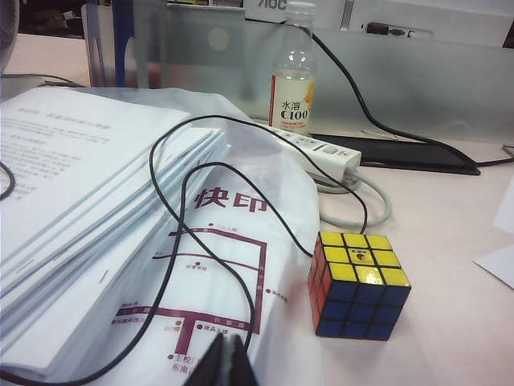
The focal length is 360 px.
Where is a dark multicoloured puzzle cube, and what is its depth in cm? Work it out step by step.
Position in the image: (358, 283)
Edges: (355, 338), (363, 235)
Size in pixels = sqrt((363 - 355)**2 + (338 - 235)**2) = 103 px
Real size ~ 7.8 cm
Depth = focal length * real size / size in pixels = 360 * 7.8 / 103 = 27.3 cm
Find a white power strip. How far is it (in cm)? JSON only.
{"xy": [316, 152], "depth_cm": 46.8}
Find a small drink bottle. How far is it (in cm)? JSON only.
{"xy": [292, 88], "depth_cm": 52.8}
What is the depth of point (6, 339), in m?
0.178
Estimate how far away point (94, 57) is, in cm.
55.0
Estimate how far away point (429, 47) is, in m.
0.611
